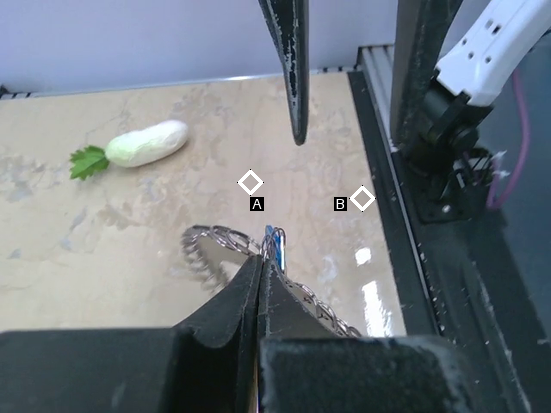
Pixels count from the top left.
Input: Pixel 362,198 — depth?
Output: about 49.0 cm
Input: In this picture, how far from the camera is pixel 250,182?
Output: about 51.4 cm
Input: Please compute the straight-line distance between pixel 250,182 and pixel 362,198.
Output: about 16.8 cm
